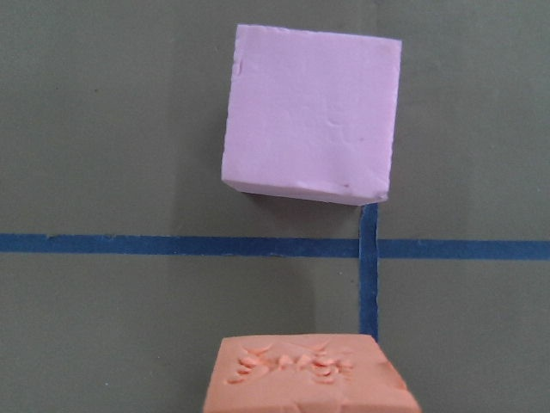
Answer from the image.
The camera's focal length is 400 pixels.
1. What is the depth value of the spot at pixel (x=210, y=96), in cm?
21.2 centimetres
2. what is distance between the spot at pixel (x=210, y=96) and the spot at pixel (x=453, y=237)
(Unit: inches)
5.8 inches
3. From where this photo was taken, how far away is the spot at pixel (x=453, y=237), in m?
0.207 metres
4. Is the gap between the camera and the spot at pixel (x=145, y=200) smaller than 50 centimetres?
Yes
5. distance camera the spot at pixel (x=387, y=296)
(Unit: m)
0.206 metres
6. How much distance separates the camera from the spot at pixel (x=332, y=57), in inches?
5.9 inches
